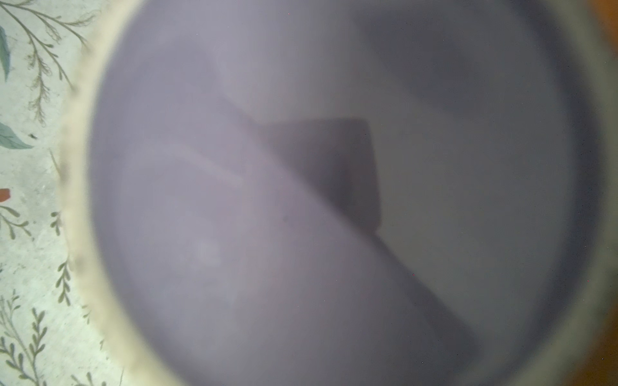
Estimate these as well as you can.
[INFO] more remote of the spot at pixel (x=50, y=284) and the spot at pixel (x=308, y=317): The spot at pixel (x=50, y=284)
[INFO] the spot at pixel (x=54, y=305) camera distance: 0.125 meters
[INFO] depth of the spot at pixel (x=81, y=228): 0.118 meters
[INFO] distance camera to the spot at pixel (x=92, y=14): 0.124 meters
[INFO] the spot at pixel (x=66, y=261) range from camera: 0.124 meters
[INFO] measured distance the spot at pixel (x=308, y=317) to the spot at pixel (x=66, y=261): 0.145 meters
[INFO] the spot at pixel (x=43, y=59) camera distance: 0.126 meters
